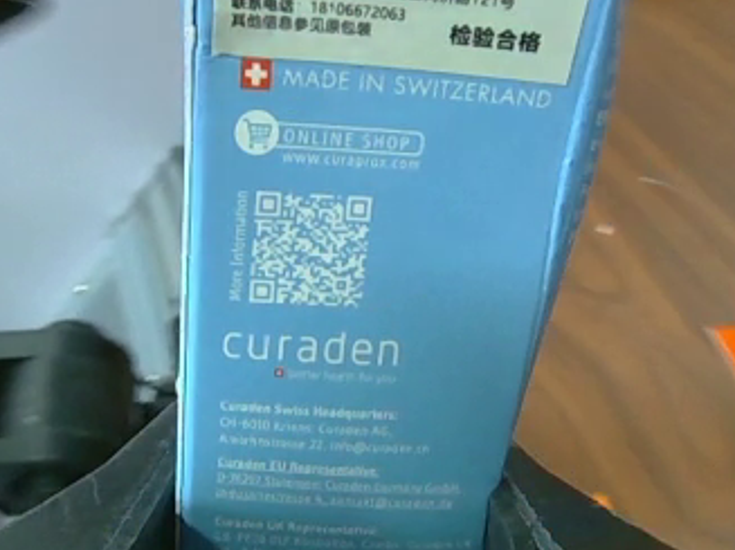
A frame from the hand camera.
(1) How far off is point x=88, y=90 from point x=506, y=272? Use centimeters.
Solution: 59.2 centimeters
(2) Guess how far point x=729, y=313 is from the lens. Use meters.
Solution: The camera is 0.322 meters from point x=729, y=313.
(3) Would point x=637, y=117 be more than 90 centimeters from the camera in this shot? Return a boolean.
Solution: False
